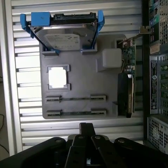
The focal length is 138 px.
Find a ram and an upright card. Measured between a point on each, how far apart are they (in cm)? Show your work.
Ram: pixel (76, 112), depth ≈ 35.2 cm
Upright card: pixel (126, 94), depth ≈ 28.0 cm
Offset across the image ≈ 11.3 cm
Depth offset = 35.2 - 28.0 = 7.2 cm
Straight-line distance = √(offset across the image² + depth offset²) = √(11.3² + 7.2²) = 13.4 cm
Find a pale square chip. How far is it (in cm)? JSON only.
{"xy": [58, 78], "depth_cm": 33.5}
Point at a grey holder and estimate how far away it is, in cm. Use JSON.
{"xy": [79, 88], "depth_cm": 34.7}
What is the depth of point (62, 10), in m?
0.35
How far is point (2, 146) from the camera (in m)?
1.28
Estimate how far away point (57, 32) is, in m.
0.21
